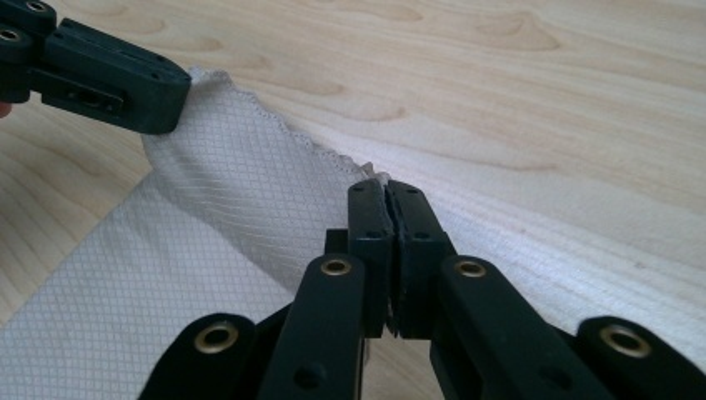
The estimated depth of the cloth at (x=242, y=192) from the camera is 4.7 in.
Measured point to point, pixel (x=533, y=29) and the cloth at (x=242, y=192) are 6.0 in apart.
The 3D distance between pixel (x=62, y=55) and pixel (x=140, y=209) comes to 2.8 in.
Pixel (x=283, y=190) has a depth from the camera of 4.4 in.
